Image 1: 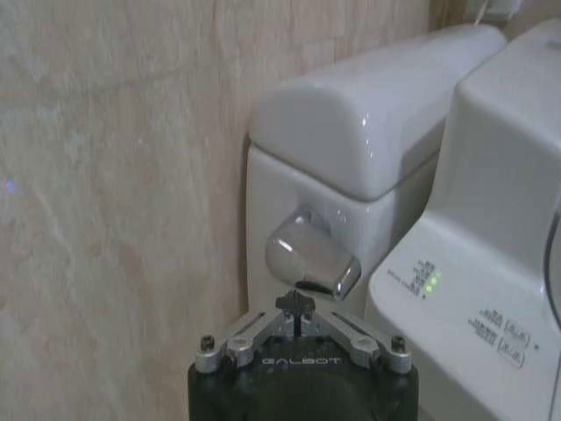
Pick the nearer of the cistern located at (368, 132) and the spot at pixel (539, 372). The spot at pixel (539, 372).
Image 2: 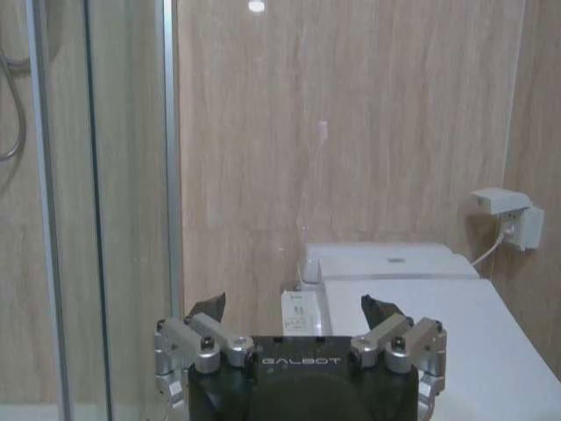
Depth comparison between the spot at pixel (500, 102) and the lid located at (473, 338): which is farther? The spot at pixel (500, 102).
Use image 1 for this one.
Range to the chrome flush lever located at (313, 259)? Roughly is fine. Approx. 8 inches.
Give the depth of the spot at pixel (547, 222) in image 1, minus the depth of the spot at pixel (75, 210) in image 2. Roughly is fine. -12 inches.
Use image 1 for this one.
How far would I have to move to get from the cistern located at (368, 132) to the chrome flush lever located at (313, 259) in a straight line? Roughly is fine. Approx. 3 inches.
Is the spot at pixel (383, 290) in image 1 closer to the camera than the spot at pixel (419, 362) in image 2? No.
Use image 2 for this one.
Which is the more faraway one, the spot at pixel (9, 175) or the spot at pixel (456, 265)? The spot at pixel (9, 175).
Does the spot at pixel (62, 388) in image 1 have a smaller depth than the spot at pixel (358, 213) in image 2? Yes.
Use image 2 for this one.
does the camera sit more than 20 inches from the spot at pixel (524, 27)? Yes.
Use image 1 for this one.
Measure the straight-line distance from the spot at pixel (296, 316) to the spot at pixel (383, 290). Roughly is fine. Approx. 2 inches.
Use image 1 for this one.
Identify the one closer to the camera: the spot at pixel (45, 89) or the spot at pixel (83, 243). The spot at pixel (45, 89).
